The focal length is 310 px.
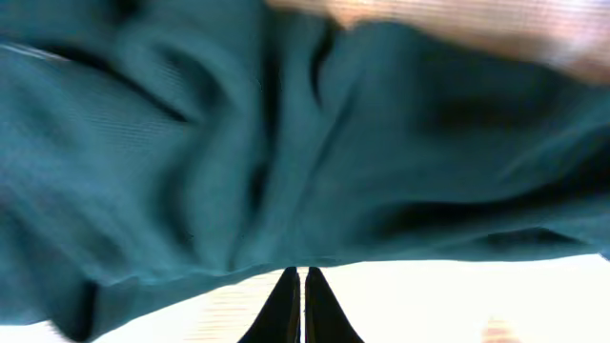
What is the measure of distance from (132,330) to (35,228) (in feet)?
0.381

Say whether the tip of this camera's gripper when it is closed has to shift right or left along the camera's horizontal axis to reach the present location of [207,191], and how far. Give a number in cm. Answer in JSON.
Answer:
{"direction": "left", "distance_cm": 5.9}

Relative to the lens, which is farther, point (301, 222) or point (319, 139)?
point (301, 222)

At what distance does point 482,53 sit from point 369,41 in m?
0.066

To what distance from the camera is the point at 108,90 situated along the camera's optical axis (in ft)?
0.499

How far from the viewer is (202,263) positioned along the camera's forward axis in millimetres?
209

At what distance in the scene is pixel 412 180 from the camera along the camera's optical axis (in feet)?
0.661

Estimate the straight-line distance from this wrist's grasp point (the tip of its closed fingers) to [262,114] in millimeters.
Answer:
101

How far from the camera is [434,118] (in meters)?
0.186

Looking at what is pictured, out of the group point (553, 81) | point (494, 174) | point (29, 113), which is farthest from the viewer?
point (494, 174)

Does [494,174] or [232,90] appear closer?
[232,90]

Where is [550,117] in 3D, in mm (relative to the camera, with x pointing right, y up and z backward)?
(149, 33, -186)

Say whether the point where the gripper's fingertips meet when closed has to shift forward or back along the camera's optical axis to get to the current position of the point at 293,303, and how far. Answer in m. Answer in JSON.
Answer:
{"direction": "back", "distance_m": 0.024}

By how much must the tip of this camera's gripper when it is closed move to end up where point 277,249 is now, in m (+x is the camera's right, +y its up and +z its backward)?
(-0.018, -0.020, -0.120)

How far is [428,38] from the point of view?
0.160m

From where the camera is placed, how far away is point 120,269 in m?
0.210

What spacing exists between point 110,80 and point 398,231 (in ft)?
0.647

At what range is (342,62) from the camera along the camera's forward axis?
158mm

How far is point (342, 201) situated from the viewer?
20.4 cm

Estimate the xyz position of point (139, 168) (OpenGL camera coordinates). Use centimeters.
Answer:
(-9.3, 0.2, -17.2)

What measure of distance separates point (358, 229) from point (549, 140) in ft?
0.438

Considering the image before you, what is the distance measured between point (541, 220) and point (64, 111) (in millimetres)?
297

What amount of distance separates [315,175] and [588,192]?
0.602 ft

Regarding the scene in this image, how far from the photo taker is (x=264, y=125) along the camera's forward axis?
0.565 feet

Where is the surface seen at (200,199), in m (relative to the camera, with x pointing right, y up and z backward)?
(-0.064, -0.017, -0.190)

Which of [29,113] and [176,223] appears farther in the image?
[176,223]

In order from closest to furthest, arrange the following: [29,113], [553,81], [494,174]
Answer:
[29,113], [553,81], [494,174]
